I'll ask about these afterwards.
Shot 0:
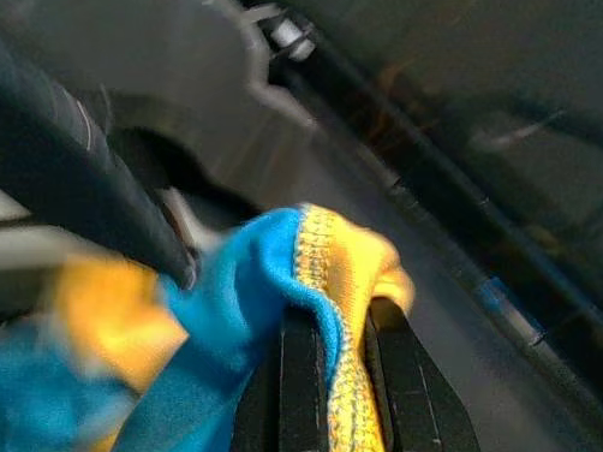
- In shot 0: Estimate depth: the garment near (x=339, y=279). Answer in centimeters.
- 9.3 cm
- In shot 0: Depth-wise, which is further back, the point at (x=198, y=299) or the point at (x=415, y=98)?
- the point at (x=415, y=98)
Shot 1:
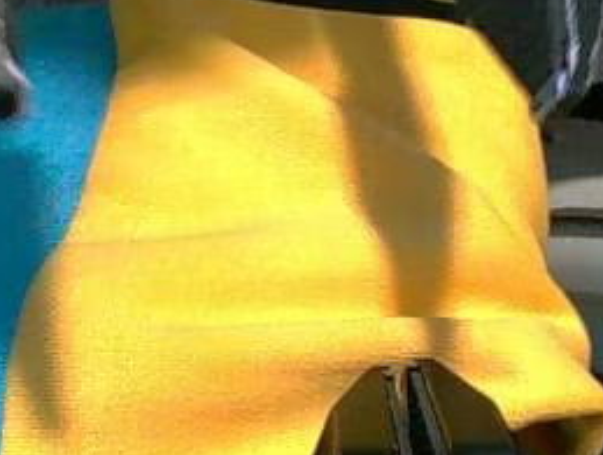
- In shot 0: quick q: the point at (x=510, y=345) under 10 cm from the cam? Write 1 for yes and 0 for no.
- 0
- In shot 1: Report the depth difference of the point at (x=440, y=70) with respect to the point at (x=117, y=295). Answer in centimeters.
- 4.2 cm
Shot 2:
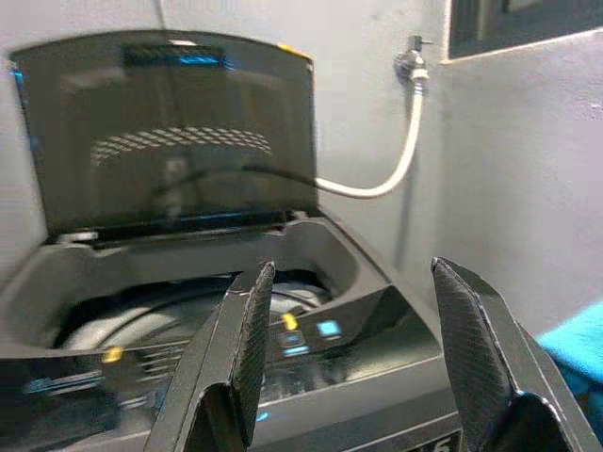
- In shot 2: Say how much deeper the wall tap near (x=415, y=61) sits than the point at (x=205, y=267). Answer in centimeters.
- 18.8 cm
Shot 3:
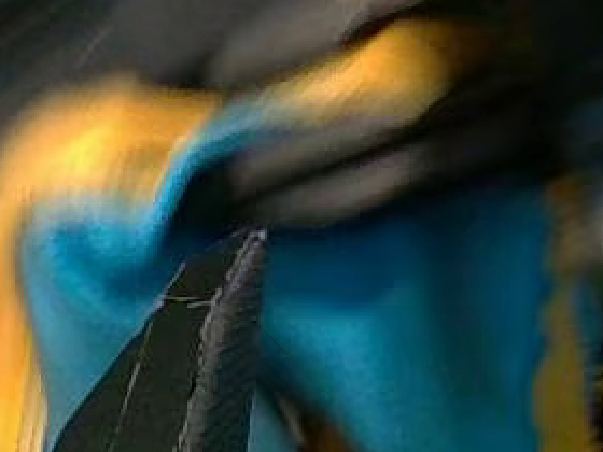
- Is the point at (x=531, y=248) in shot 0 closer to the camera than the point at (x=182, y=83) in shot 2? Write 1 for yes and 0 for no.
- 1
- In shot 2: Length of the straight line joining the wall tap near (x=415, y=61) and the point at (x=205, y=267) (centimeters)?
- 60.2 cm
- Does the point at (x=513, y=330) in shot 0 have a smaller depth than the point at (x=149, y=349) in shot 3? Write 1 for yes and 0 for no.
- 0
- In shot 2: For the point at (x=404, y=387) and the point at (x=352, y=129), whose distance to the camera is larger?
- the point at (x=352, y=129)
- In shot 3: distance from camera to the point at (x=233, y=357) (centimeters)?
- 9.3 cm
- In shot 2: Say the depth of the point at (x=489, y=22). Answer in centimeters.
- 78.4 cm
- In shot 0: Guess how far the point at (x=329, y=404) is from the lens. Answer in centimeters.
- 7.1 cm
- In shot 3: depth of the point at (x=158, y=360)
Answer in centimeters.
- 8.6 cm
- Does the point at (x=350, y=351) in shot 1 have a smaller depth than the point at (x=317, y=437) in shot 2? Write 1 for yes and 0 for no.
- 1
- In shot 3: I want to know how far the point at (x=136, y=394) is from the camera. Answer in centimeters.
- 8.2 cm
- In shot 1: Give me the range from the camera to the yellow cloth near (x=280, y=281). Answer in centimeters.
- 12.5 cm
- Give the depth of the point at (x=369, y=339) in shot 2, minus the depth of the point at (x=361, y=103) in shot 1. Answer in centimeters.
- 20.0 cm
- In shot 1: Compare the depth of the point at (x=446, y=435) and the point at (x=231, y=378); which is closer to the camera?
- the point at (x=446, y=435)
